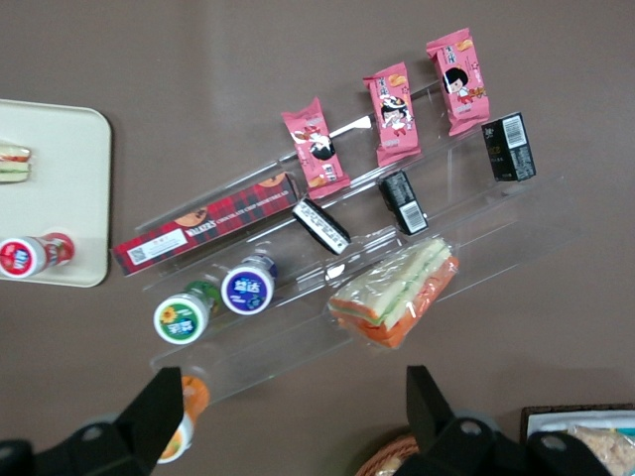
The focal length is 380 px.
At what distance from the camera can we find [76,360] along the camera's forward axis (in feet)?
1.98

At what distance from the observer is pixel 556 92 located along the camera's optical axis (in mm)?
551

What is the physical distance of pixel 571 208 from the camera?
0.57 meters

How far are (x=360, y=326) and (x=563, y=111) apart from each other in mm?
455

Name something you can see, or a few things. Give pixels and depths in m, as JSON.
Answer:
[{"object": "wrapped triangular sandwich", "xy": [13, 165], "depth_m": 0.552}, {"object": "cream-beige tray", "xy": [68, 188], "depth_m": 0.566}]

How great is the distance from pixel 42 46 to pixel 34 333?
433 millimetres

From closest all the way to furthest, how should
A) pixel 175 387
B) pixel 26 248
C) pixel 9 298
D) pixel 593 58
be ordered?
pixel 175 387
pixel 26 248
pixel 593 58
pixel 9 298

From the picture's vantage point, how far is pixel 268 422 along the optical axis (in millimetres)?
620

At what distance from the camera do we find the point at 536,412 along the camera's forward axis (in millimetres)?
604

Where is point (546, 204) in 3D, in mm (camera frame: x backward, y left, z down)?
(-573, -338, -51)

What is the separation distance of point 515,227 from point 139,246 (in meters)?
0.53

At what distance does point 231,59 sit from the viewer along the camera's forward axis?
1.791 feet

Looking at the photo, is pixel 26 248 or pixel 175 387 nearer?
pixel 175 387

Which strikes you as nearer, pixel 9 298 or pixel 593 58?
pixel 593 58

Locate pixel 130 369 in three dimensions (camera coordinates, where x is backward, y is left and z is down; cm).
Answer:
(-60.6, 30.6, 20.9)

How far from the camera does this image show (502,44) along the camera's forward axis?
21.37 inches

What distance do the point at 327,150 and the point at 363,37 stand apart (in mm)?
186

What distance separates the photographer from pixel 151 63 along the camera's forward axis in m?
0.55
